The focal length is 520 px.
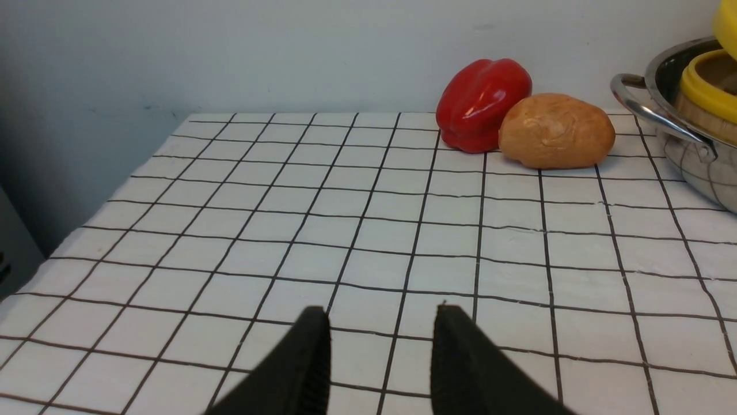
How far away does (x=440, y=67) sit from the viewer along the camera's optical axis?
543 millimetres

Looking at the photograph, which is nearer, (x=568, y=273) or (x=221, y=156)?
(x=568, y=273)

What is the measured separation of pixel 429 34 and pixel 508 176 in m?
0.17

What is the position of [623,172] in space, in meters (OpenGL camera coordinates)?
(0.216, 0.036, -0.447)

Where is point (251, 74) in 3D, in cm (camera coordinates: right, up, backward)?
(-13.0, 15.3, -57.1)

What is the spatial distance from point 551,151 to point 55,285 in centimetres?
38.9

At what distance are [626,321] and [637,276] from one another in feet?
0.14

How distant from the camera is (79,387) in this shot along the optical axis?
0.967ft

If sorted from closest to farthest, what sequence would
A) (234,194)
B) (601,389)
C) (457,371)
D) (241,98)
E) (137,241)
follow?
(457,371) < (601,389) < (137,241) < (234,194) < (241,98)

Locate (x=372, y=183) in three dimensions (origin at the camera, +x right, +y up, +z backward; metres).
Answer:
(0.002, 0.027, -0.456)

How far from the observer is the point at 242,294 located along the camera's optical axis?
35.0 centimetres

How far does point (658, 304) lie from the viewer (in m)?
0.32

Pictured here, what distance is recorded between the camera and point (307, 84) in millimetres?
570

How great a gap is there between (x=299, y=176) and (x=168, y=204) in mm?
113

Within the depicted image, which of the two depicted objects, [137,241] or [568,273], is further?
[137,241]

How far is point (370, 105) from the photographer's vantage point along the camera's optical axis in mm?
577

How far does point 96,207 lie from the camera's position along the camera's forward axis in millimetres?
720

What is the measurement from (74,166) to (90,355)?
451 mm

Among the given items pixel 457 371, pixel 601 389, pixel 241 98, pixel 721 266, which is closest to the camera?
pixel 457 371

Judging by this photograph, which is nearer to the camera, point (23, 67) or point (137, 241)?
point (137, 241)

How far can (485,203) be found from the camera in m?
0.42

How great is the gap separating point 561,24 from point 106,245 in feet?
1.48

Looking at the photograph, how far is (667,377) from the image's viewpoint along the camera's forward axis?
0.28 metres
